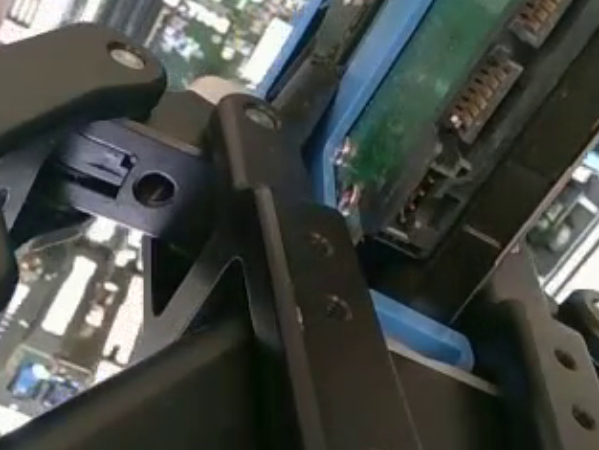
The spot at (274, 253) has a depth from the camera of 88 millimetres.
From where the picture was taken, the spot at (563, 401) is about 91 millimetres away.
The photo places the spot at (171, 322) at a depth of 103 millimetres.
